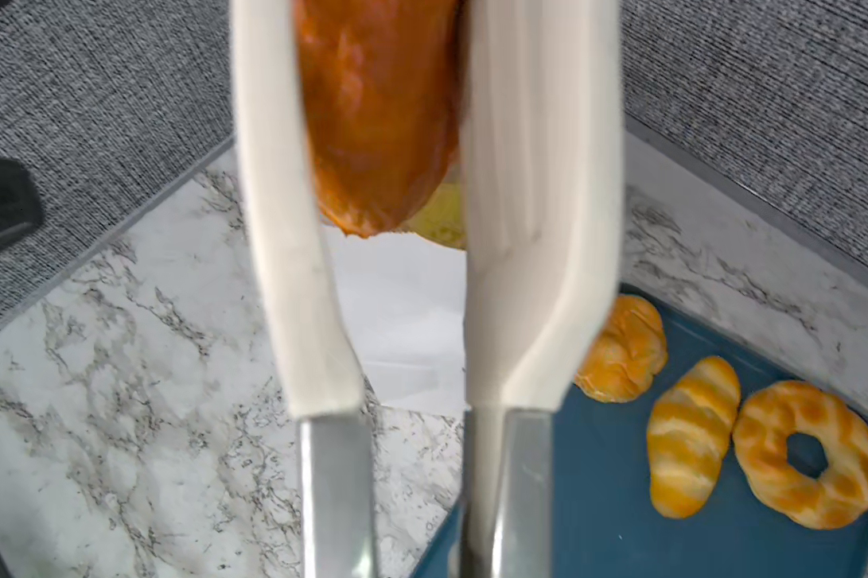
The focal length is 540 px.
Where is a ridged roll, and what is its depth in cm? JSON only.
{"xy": [693, 434], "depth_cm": 40.9}
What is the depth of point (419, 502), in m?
0.449
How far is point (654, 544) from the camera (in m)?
0.414
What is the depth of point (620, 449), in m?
0.445
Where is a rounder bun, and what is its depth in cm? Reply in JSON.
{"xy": [624, 348], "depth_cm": 43.0}
